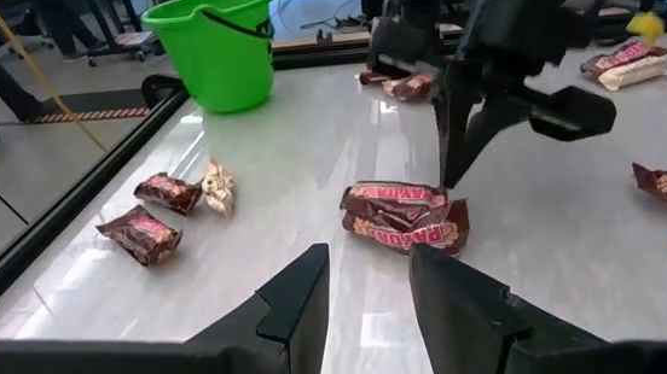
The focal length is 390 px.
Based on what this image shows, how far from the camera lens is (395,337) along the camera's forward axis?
23.7 cm

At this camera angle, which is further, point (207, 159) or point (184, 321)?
point (207, 159)

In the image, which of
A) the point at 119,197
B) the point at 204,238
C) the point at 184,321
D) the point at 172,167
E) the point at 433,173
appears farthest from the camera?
the point at 172,167

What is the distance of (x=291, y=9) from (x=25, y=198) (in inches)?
114.15

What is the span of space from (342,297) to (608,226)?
20.2 centimetres

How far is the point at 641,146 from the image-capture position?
0.354 metres

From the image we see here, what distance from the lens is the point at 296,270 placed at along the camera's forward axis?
86mm

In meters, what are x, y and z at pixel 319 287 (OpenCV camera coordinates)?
(-0.003, 0.021, 0.082)

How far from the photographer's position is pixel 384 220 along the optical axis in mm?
287

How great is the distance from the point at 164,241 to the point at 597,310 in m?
0.306

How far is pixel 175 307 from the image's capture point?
0.282 meters

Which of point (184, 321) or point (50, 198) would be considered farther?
point (50, 198)

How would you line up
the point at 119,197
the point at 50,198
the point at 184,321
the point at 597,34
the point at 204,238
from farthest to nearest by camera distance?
the point at 50,198
the point at 597,34
the point at 119,197
the point at 204,238
the point at 184,321

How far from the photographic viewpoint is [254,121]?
51.2cm

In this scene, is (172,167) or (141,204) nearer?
(141,204)

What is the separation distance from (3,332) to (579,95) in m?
0.455

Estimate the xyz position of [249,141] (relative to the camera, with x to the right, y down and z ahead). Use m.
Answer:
(-0.100, -0.054, 0.471)

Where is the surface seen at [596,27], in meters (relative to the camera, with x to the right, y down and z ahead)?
(0.387, -0.236, 0.576)

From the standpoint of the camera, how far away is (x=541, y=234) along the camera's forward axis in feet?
0.939

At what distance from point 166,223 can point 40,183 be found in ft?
7.617

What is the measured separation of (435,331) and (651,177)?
30.4 centimetres

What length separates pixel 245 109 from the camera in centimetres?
53.8

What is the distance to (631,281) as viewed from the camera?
0.243 m
